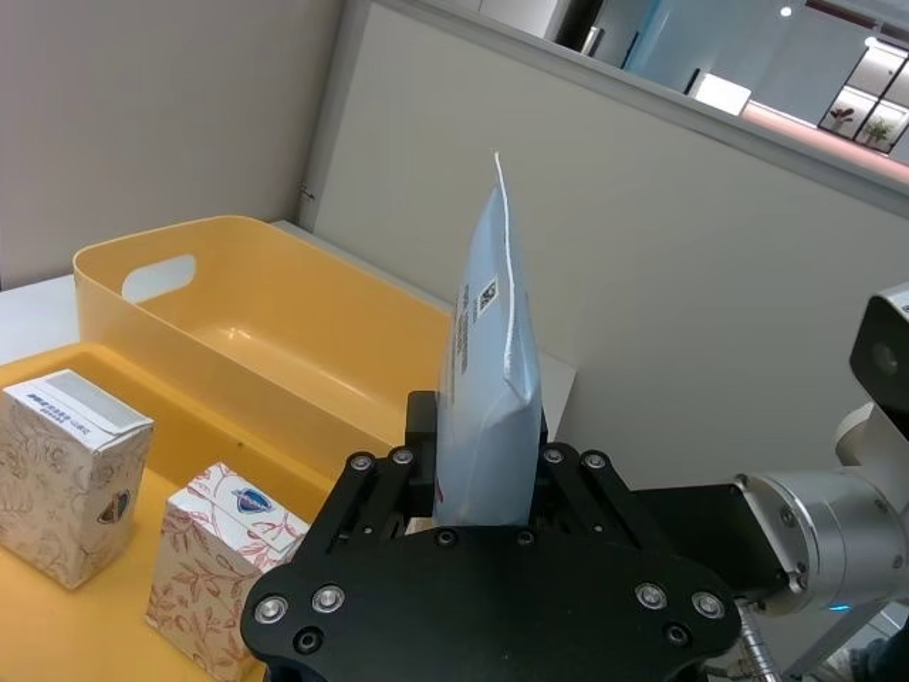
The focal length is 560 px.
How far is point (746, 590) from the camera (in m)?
0.196
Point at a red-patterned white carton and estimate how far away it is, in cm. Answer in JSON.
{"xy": [220, 561], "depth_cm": 25.1}
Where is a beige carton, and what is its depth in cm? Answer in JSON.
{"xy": [71, 455], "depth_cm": 26.4}
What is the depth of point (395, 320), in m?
0.496
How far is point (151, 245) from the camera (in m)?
0.433
